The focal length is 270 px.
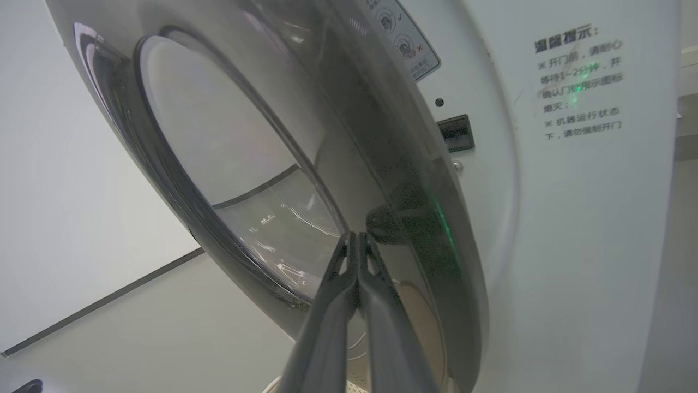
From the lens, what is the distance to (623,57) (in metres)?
0.090

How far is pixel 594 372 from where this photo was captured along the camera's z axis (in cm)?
17.6

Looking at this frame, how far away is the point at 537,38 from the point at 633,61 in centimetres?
3.4

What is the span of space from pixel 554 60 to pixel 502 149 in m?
0.049

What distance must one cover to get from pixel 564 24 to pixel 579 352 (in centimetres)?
20.4

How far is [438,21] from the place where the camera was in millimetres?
125

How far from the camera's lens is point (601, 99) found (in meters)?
0.100

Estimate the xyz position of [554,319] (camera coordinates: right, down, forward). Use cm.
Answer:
(13.6, 8.0, 17.1)

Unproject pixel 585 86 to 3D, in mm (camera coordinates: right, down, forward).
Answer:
(94, -45, 101)

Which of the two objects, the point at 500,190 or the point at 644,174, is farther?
the point at 500,190

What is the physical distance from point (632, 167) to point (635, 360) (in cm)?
13.8

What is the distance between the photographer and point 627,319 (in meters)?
0.143

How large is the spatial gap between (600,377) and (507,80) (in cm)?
21.8

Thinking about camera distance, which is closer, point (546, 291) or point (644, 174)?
point (644, 174)

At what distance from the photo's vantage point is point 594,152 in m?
0.111

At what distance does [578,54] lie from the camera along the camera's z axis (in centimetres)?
9.7

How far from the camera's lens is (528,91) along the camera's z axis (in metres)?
0.112

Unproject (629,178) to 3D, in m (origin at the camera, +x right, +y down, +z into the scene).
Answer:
(0.121, -0.009, 0.109)

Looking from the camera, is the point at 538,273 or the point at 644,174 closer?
the point at 644,174

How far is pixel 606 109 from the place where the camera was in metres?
0.101
